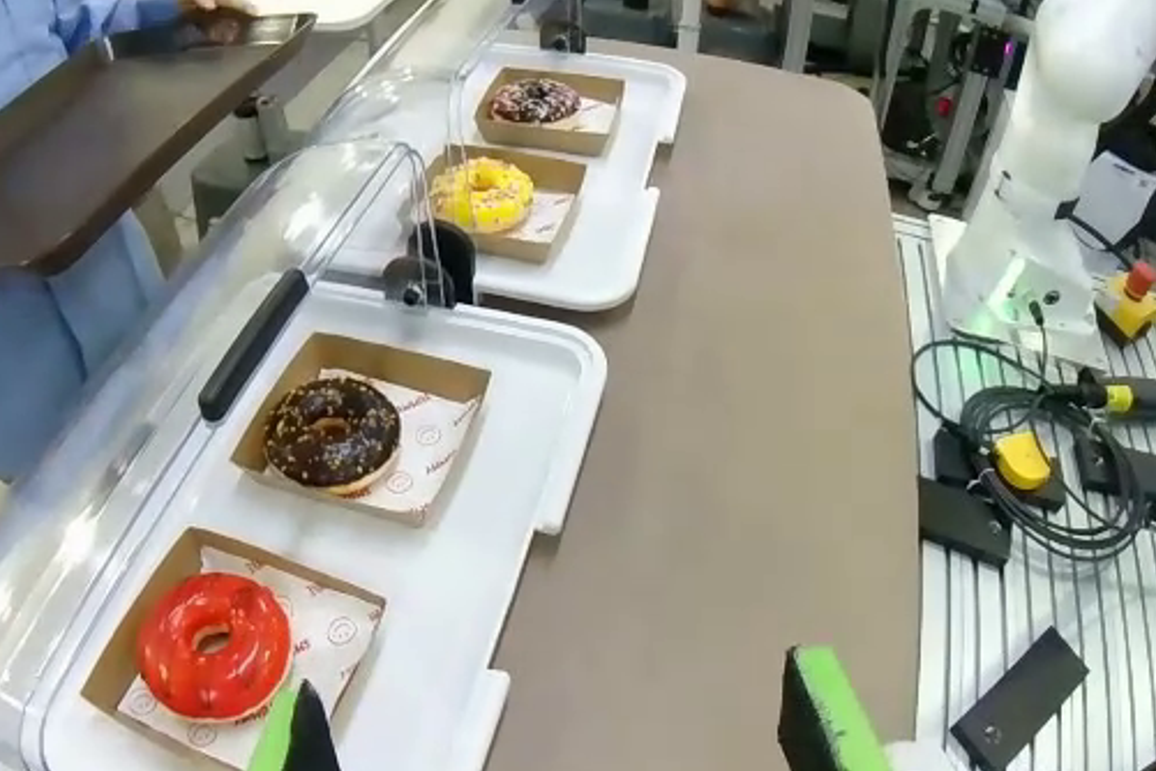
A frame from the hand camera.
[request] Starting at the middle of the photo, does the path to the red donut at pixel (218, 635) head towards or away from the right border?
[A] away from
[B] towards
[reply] A
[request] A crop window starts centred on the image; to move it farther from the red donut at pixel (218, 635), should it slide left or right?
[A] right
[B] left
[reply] A
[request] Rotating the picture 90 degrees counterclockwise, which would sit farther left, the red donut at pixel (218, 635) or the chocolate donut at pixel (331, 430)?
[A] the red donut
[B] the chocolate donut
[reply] B
